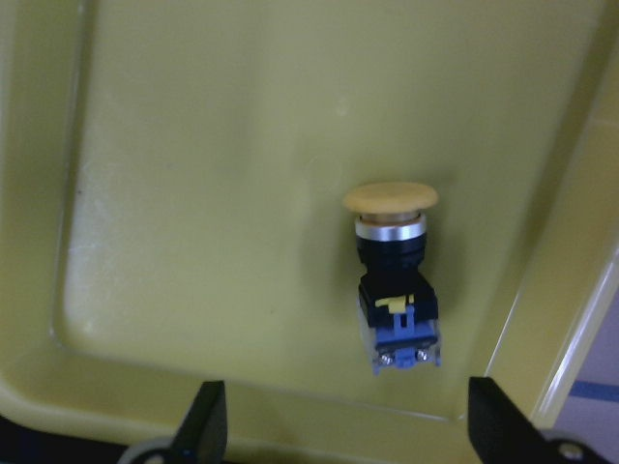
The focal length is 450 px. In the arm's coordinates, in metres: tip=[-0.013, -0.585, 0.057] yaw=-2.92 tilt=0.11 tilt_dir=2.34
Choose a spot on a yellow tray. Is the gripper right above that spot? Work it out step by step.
Yellow tray: pixel (188, 140)
Going straight down, the gripper lands at: (328, 322)
Offset right in the picture: about -0.060 m
Offset up in the picture: about 0.089 m
Picture right, in the arm's axes = (cos(yaw), sin(yaw)) = (cos(-2.92), sin(-2.92)) = (-0.976, -0.220)
Picture up, in the arm's axes = (-sin(yaw), cos(yaw)) = (0.220, -0.976)
Move = offset right * picture right + offset up * picture up = -0.060 * (-0.976, -0.220) + 0.089 * (0.220, -0.976) = (0.078, -0.074) m
Goal = tip + move = (-0.013, -0.585) + (0.078, -0.074) = (0.065, -0.659) m
Length of the move = sqrt(0.078^2 + (-0.074)^2) = 0.108 m
Lined up (within 0.02 m)? 0.108 >= 0.02, so no
